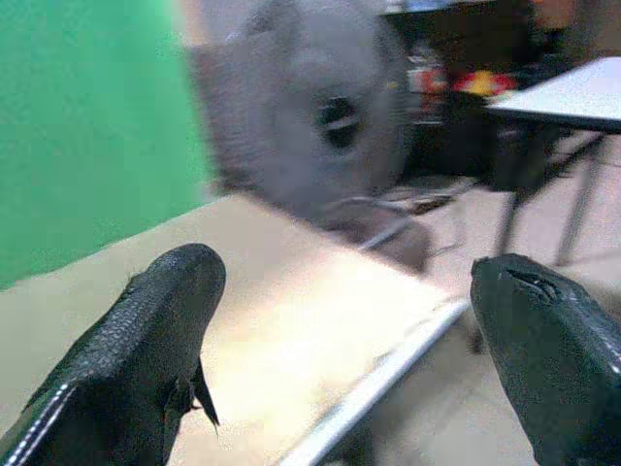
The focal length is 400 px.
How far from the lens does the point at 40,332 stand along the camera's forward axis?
12.12 inches

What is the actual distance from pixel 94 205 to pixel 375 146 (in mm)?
590

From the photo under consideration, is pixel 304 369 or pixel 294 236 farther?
pixel 294 236

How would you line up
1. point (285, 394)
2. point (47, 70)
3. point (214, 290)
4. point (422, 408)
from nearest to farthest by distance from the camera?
point (214, 290) → point (285, 394) → point (47, 70) → point (422, 408)

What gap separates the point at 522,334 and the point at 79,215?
0.410 m

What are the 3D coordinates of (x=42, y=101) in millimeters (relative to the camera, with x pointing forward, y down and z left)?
(339, -114, 232)

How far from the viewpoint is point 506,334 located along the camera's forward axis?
0.280 ft

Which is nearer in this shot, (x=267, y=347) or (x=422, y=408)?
(x=267, y=347)

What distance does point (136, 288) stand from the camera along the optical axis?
73 millimetres

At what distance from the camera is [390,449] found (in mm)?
861

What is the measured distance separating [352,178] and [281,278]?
54.9cm

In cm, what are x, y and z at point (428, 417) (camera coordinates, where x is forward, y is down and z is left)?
(91.7, 42.7, -26.7)

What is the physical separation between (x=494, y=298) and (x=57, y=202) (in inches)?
15.64

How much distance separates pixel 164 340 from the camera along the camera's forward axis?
6.9 cm

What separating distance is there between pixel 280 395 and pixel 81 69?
327 mm

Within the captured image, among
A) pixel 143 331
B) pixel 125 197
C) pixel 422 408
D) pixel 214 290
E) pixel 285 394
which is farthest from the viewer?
pixel 422 408

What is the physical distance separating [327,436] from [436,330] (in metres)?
0.103

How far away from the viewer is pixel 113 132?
1.253 ft

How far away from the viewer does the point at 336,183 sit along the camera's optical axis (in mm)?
838

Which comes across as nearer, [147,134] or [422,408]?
[147,134]

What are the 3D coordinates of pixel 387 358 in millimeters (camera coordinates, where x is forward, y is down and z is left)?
(254, 80, -48)

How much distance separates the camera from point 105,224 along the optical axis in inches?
15.94

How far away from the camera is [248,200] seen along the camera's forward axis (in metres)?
0.477
